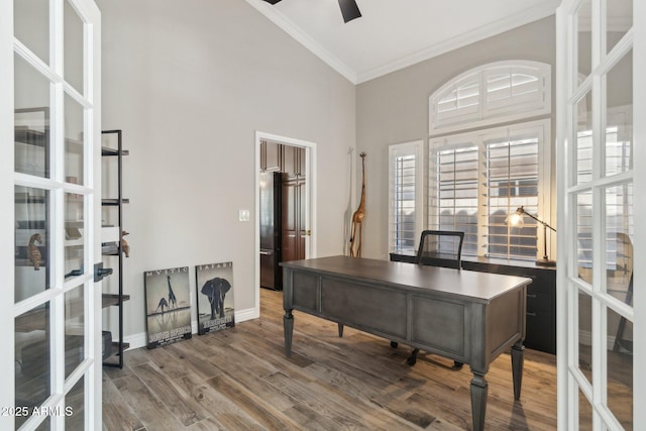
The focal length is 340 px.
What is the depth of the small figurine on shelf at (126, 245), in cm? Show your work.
Edge pixels: (124, 230), (126, 257)
Real span ≈ 22.7 cm
Span in pixels = √((126 − 124)² + (257 − 230)²) = 27 px
Distance from the camera = focal length × real span / span in pixels = 340 × 22.7 / 27 = 285.9 cm
